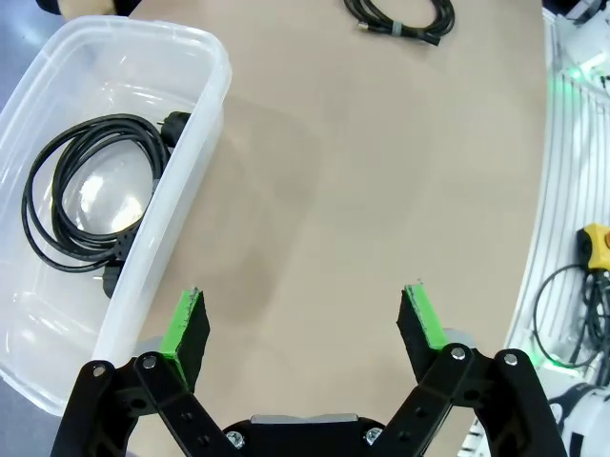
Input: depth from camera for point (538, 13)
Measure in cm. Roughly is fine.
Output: 43 centimetres
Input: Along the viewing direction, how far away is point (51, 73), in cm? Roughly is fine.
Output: 26 centimetres
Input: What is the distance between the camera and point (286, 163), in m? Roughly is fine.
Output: 0.35 metres
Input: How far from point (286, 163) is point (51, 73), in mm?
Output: 272 millimetres
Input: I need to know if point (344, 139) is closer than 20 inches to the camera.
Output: Yes
